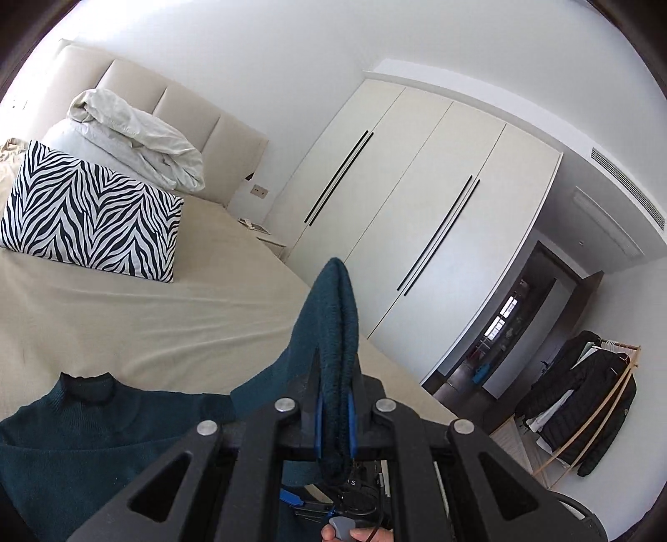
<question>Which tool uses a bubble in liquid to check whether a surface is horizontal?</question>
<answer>A spirit level</answer>
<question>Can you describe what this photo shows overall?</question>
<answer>A black gripper is holding up part of a dark teal garment over a bed in a bedroom. Behind it are a padded headboard, pillows and bedding, and a tall white wardrobe with long dark handles. To the right, clothes hang on a wooden rack near an open doorway.</answer>
<question>What's the distance from my viewpoint to the point at [496, 352]? Reply in plain English.</question>
<answer>Depth: 376.7 cm.</answer>
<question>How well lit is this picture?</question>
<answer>The room is fairly bright, with the strongest light at the upper left and a darker doorway on the right.</answer>
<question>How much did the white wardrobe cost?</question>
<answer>The photo can't tell us that.</answer>
<question>How much more distant than the beige bed near [125, 317] is the crumpled white duvet near [138, 138]? Reply in plain English.</question>
<answer>The crumpled white duvet near [138, 138] is 9.9 cm farther back.</answer>
<question>Out of the point at [289, 98] and the point at [287, 287], which is closer in? Reply in plain English.</question>
<answer>It's the point at [287, 287].</answer>
